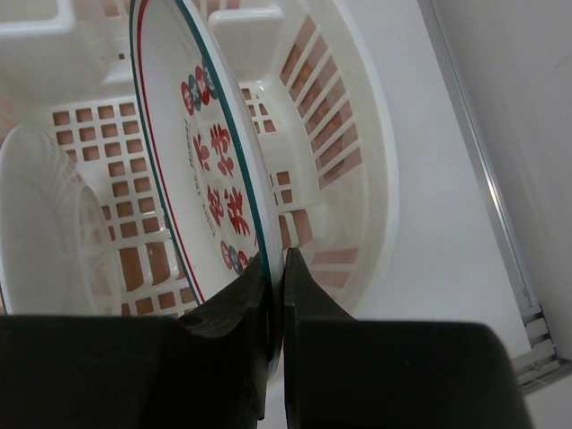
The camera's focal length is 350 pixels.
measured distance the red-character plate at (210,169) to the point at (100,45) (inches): 10
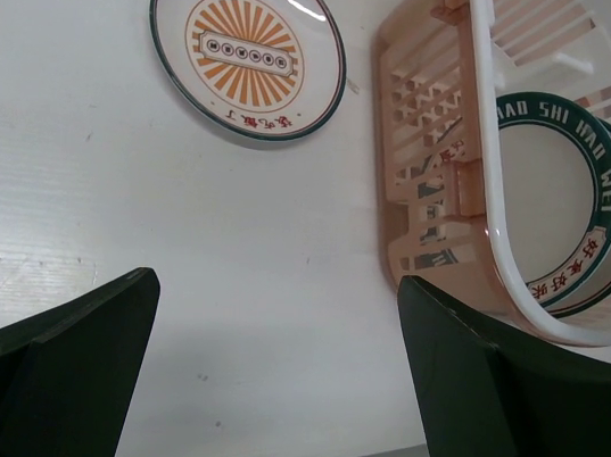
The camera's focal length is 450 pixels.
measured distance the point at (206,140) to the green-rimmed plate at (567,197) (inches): 12
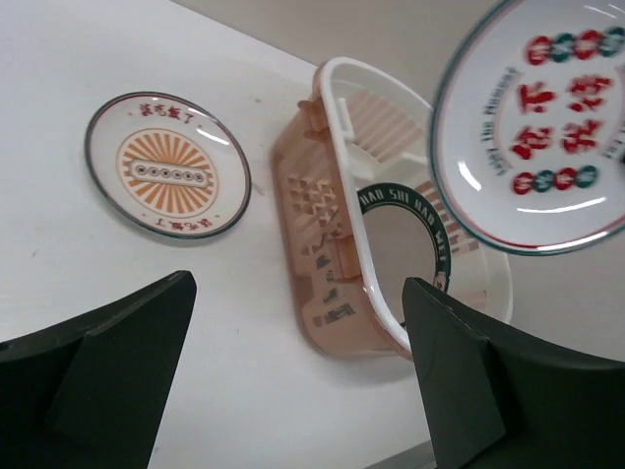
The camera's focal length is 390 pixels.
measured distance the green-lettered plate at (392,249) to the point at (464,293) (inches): 8
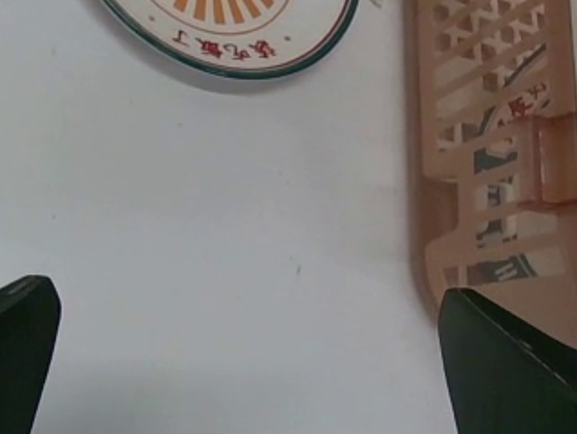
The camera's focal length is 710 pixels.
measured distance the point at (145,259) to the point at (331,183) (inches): 5
